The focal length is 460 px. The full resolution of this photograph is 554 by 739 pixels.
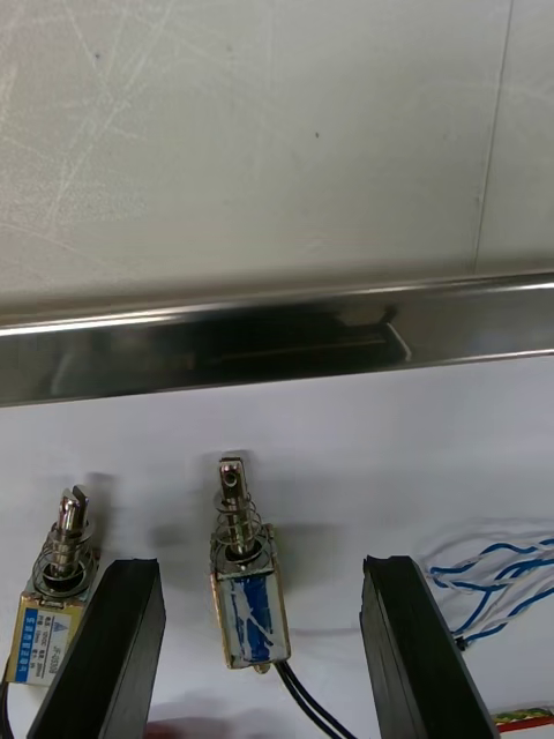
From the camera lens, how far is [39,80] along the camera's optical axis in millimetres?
72

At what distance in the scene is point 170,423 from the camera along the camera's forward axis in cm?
9.7

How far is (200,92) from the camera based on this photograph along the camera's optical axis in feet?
0.244

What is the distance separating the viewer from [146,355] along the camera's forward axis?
89mm

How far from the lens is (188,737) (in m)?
0.144

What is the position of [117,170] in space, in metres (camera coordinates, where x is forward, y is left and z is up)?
(0.078, 0.026, 0.032)

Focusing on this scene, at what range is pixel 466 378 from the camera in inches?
3.92

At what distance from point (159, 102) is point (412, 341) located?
6.4 cm

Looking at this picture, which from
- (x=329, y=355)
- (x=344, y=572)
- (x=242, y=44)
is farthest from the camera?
(x=344, y=572)

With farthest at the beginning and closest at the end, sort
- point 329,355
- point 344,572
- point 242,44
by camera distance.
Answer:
point 344,572, point 329,355, point 242,44

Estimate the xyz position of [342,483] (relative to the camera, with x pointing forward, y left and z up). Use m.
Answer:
(0.108, -0.018, -0.030)

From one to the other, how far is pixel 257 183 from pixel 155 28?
0.028m

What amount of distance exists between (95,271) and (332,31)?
0.189ft

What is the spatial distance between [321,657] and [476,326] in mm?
107

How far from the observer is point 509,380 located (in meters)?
0.101

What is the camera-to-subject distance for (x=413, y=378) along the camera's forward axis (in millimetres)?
98

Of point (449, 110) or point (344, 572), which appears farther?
point (344, 572)

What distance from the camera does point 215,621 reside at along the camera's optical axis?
12.3 cm

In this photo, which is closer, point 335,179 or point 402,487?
point 335,179

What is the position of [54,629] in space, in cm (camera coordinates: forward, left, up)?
(9.8, 4.6, -5.9)

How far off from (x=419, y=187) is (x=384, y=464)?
0.201ft

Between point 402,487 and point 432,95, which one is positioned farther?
point 402,487

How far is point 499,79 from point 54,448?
0.111 meters
